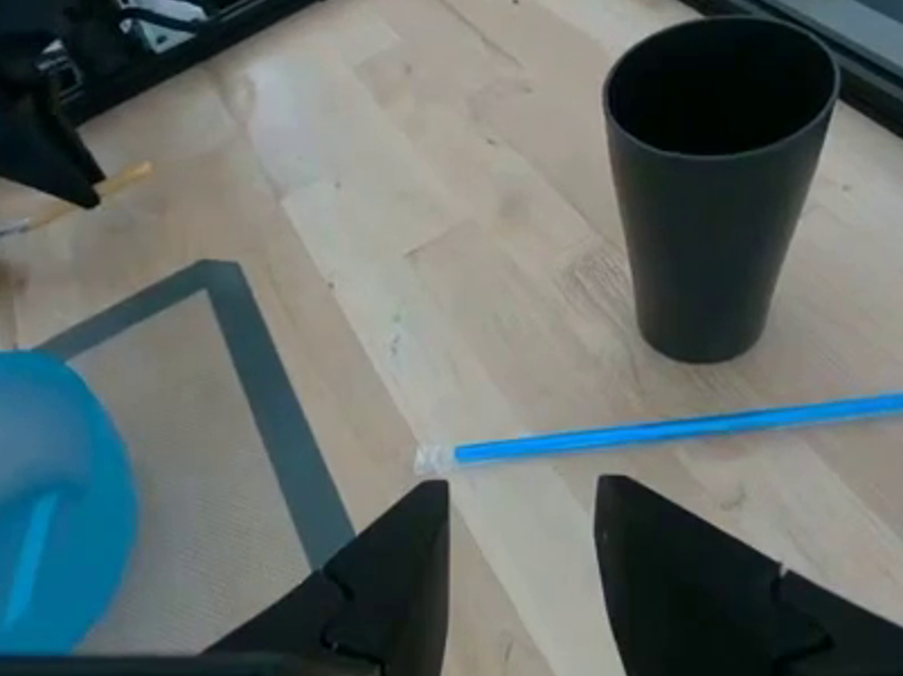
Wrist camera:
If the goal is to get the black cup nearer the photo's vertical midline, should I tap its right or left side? Right
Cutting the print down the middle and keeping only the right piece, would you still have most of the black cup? Yes
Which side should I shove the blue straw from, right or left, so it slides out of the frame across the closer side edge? Left
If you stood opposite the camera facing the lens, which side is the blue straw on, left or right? Left
